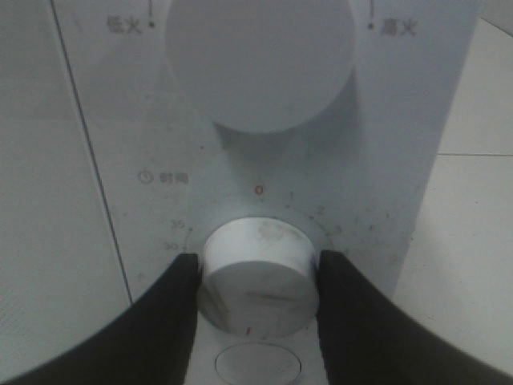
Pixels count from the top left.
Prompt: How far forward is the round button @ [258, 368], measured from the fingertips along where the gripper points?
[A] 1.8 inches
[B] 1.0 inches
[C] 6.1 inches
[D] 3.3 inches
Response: B

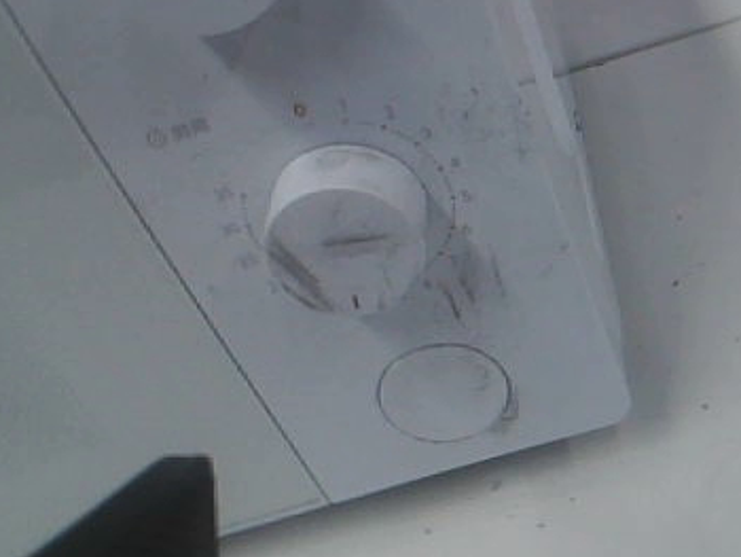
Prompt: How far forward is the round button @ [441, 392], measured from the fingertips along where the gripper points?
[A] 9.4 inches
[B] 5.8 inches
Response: B

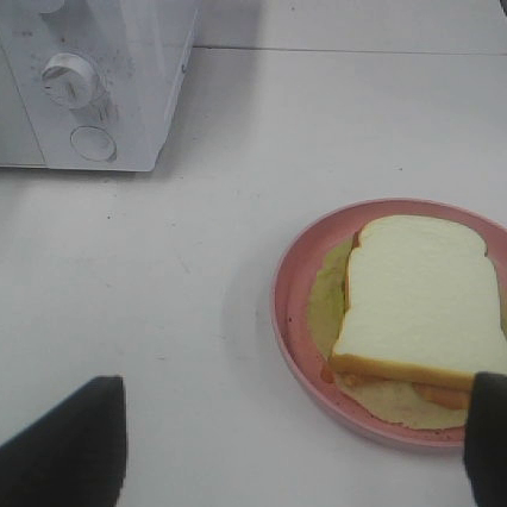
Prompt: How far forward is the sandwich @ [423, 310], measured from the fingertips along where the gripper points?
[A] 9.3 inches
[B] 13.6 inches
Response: A

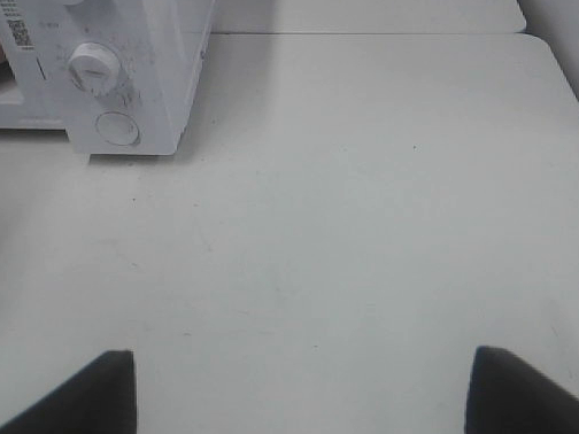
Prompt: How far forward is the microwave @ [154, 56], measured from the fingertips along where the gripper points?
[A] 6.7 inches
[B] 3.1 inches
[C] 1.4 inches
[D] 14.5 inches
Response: D

